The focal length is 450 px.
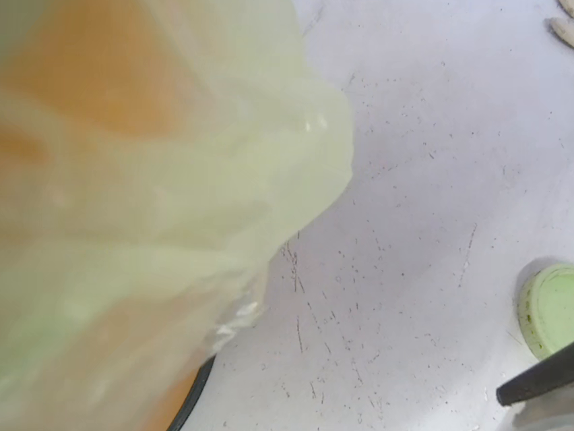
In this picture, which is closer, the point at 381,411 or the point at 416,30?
the point at 381,411

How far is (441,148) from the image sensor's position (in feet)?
1.187

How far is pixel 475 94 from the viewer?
0.392m

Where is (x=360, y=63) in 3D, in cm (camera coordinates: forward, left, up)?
(38.9, -6.4, 11.8)

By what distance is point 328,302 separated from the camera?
0.975 feet

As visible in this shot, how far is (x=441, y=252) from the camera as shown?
32.1cm

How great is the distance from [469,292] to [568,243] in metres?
0.106

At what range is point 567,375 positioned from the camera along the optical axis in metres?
0.117

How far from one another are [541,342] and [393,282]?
113mm

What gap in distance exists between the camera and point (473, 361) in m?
0.288

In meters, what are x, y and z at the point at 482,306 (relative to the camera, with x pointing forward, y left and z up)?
(0.305, -0.142, -0.062)

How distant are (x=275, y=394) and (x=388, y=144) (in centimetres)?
19.6

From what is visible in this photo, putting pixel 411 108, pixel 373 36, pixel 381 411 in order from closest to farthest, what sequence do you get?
1. pixel 381 411
2. pixel 411 108
3. pixel 373 36

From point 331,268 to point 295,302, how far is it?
0.034 metres

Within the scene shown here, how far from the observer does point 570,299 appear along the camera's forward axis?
306 mm

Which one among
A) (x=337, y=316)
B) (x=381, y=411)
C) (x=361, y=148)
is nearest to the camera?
(x=381, y=411)

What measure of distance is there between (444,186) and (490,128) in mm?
78

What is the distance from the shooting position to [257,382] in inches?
10.72

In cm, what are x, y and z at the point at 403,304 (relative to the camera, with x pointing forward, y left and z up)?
(30.1, -8.1, -5.8)

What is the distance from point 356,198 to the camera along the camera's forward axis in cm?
33.3

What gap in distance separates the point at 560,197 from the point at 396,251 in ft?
0.536

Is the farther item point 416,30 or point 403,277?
point 416,30
